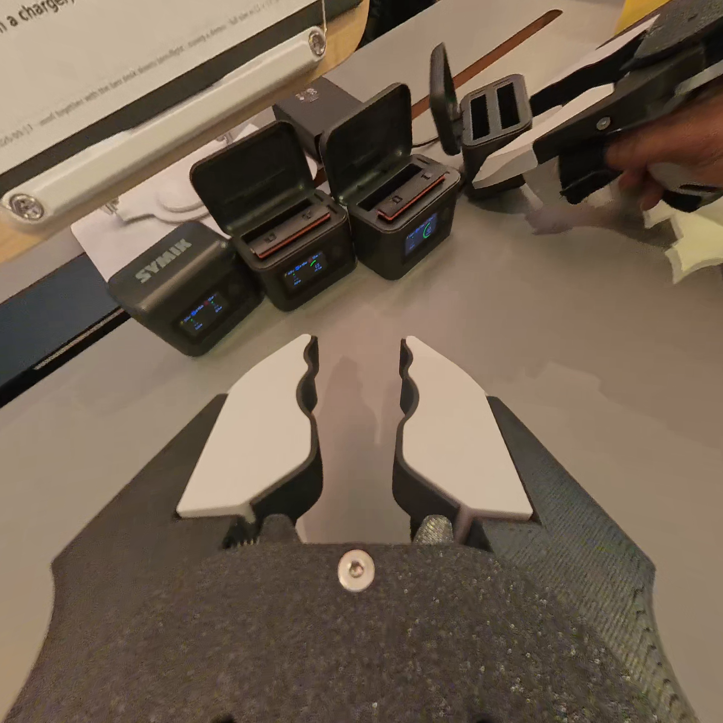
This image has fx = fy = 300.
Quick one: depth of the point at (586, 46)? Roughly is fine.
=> Roughly 35 cm.
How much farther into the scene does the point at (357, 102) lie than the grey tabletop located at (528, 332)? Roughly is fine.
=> Around 10 cm deeper.
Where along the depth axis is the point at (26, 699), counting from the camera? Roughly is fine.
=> The depth is 4 cm.
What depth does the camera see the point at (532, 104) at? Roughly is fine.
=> Estimated at 25 cm.
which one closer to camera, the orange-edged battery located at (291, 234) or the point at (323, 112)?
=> Closer: the orange-edged battery located at (291, 234)
